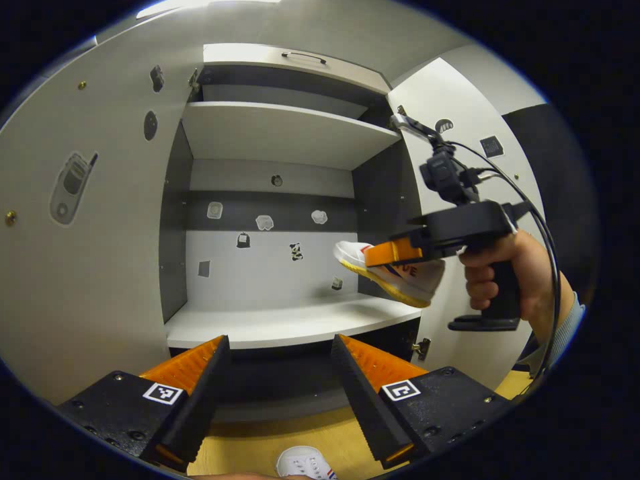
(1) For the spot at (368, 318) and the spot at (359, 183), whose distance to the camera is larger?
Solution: The spot at (359, 183)
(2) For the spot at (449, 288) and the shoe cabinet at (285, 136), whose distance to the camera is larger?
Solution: The shoe cabinet at (285, 136)
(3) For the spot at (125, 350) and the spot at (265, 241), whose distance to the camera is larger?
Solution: The spot at (265, 241)
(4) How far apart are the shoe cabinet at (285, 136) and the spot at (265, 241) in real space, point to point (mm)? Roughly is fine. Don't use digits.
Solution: Three hundred millimetres
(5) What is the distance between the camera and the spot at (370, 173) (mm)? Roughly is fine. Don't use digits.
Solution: Five hundred sixty-seven millimetres
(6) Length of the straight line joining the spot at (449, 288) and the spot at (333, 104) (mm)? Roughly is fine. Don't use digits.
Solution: Five hundred eighty-four millimetres
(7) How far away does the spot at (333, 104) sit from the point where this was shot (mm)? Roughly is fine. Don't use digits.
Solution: Five hundred three millimetres
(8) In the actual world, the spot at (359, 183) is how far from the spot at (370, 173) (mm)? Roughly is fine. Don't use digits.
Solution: Sixty-four millimetres
